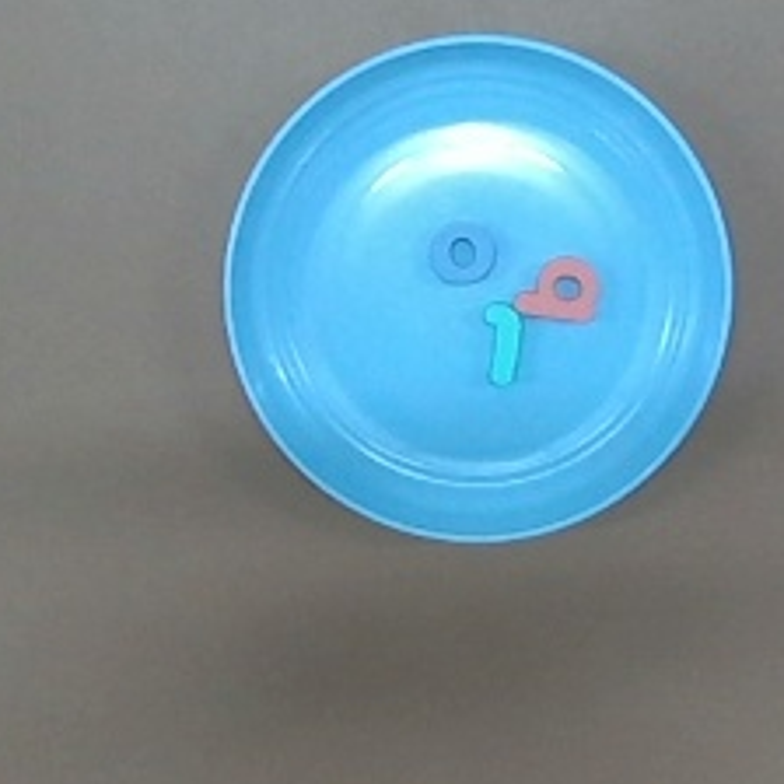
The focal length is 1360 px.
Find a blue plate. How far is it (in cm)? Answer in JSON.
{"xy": [481, 274], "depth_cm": 54.3}
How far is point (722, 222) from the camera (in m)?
0.55
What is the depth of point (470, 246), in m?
0.54
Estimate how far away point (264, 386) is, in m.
0.54
